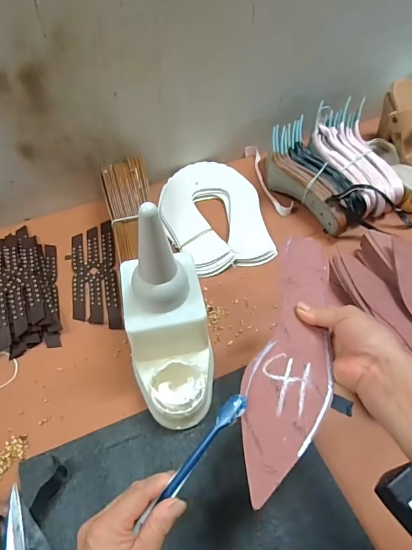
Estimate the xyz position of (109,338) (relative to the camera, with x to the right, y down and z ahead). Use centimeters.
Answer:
(-14.2, 9.3, 56.7)

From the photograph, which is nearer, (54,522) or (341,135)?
(54,522)

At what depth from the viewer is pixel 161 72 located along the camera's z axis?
23.80 inches

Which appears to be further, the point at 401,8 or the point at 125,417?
the point at 401,8

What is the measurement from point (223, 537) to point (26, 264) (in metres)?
0.46

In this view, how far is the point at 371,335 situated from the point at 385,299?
25.3cm

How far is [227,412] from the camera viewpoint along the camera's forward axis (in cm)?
34.2

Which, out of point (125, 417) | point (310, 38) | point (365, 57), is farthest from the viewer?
point (365, 57)

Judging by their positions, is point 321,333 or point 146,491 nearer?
point 146,491

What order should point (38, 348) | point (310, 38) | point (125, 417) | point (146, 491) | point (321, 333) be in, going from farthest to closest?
point (310, 38) > point (38, 348) > point (125, 417) > point (321, 333) > point (146, 491)

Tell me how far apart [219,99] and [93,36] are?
8.64 inches

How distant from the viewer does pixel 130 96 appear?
616 millimetres

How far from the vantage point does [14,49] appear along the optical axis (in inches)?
19.73

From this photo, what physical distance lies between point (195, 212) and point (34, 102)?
0.30 m

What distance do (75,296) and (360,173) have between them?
1.740 ft

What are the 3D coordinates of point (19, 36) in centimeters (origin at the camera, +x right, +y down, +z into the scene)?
(-23.9, -30.5, 49.3)

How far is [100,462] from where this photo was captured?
0.46 m

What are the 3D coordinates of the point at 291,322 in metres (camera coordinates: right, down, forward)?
(0.087, 0.049, 0.393)

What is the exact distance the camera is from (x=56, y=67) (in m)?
0.54

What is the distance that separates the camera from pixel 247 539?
0.42 m

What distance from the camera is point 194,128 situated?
2.242ft

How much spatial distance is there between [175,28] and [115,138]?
0.19m

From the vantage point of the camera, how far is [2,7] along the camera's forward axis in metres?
0.46
